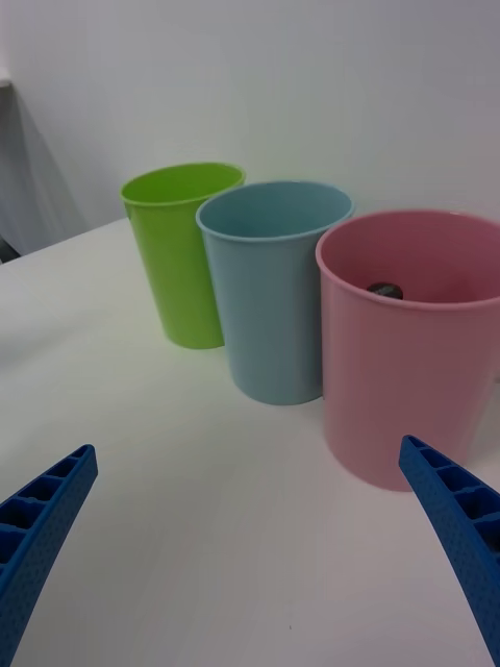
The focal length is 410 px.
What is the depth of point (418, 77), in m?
0.437
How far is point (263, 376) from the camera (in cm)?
48.2
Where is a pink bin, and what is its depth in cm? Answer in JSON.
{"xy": [406, 386], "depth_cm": 31.2}
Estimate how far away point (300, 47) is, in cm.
52.0
